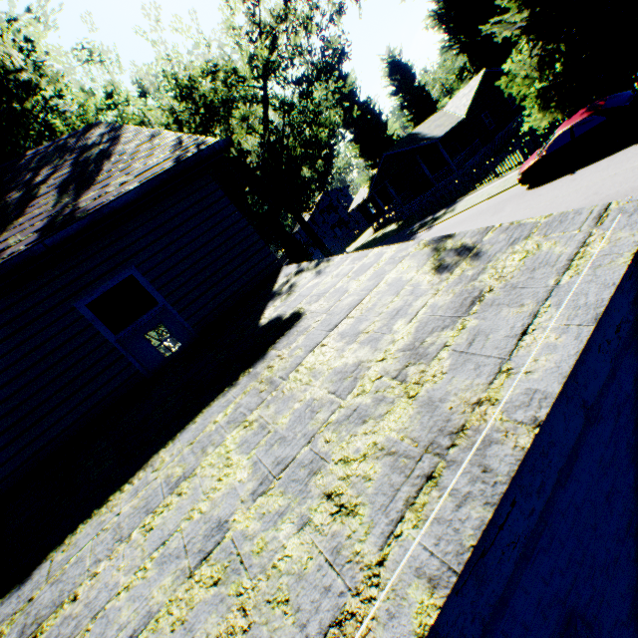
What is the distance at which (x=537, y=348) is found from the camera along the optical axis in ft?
4.85

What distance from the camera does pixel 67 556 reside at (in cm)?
230

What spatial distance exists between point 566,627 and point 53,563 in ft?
10.5

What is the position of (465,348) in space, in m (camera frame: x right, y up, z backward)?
(0.80, -0.16, -1.74)

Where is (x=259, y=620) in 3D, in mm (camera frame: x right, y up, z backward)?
(-224, -1138, -1204)

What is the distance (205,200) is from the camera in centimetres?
584

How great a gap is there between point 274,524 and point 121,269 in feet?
16.7

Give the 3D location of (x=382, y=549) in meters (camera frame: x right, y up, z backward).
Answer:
(0.23, -0.84, -1.16)

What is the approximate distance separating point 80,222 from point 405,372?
16.9ft

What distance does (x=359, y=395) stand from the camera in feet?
6.30

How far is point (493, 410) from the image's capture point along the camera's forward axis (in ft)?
4.44

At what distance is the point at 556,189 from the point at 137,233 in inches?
590

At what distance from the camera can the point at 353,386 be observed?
2023mm

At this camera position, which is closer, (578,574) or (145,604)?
(578,574)

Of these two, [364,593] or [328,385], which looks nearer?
[364,593]

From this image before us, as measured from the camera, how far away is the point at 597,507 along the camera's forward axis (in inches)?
60.9

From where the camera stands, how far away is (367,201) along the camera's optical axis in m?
45.7

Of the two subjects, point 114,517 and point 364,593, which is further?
point 114,517

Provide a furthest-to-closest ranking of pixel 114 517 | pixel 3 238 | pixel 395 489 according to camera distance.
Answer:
pixel 3 238, pixel 114 517, pixel 395 489

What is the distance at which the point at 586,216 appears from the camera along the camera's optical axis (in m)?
2.07

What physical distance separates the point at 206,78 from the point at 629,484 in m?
16.4

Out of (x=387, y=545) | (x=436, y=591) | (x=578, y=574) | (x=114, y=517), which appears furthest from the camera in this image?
(x=114, y=517)

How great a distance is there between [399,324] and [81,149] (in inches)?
377
